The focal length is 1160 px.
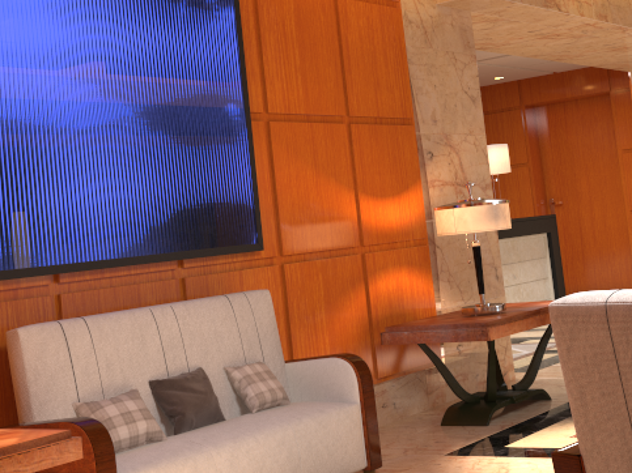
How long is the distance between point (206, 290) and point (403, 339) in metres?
1.40

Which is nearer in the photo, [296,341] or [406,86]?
[296,341]

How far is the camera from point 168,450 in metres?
4.75

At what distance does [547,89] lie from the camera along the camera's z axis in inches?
620

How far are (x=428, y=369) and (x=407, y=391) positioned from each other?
29 cm

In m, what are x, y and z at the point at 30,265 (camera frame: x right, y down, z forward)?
(-1.21, 0.12, 5.00)

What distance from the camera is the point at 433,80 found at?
317 inches

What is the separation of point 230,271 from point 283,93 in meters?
1.12

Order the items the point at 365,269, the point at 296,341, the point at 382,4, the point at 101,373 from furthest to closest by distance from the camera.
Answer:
the point at 382,4
the point at 365,269
the point at 296,341
the point at 101,373

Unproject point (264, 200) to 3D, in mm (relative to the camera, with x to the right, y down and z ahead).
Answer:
(-280, -199, 6378)

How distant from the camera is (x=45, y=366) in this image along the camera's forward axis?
474cm

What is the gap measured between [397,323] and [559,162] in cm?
938

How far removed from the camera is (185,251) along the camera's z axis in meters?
5.76

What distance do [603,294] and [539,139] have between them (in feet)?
45.2

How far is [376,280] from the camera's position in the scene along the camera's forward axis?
23.6ft

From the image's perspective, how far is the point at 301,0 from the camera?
681 cm

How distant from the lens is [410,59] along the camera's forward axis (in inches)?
308

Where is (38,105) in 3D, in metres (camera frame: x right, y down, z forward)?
(-1.22, -0.58, 5.09)

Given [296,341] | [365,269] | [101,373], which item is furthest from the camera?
[365,269]

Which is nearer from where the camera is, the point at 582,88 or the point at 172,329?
the point at 172,329

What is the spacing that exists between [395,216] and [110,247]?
2523mm

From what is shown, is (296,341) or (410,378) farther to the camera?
(410,378)

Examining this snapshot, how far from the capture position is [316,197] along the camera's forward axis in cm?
676
